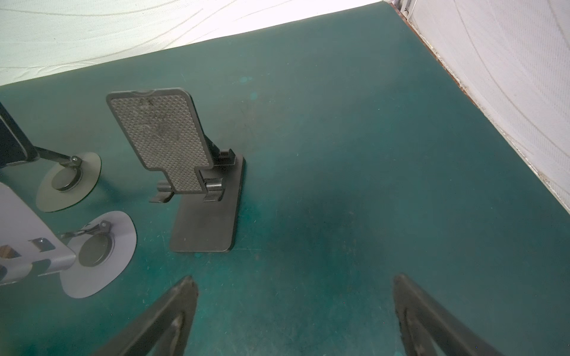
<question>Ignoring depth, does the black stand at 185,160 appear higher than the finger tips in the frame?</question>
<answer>Yes.</answer>
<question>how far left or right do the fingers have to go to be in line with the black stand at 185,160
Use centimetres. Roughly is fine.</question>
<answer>About 10 centimetres to the left.</answer>
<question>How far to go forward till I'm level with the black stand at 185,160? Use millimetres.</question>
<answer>108 millimetres or so.</answer>
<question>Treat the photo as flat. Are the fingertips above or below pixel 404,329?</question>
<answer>The fingertips appear above pixel 404,329 in the photo.</answer>
